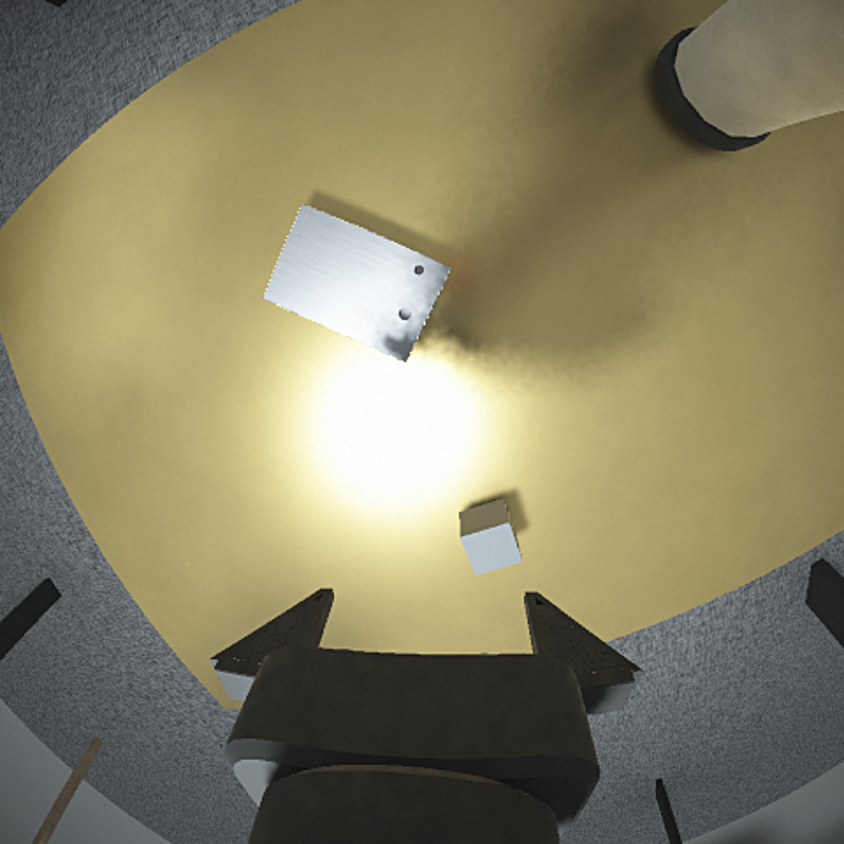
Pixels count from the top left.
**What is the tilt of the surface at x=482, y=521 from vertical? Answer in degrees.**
1°.

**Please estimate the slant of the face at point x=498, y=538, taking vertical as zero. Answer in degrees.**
90°.

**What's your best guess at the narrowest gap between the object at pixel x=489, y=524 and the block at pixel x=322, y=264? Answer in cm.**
11 cm.

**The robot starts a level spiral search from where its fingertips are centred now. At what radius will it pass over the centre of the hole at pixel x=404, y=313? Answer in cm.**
9 cm.

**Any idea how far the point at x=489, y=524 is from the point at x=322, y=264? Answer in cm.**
19 cm.

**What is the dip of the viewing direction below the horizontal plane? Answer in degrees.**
71°.

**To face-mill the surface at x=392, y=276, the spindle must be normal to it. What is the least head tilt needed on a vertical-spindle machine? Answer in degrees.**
0°.

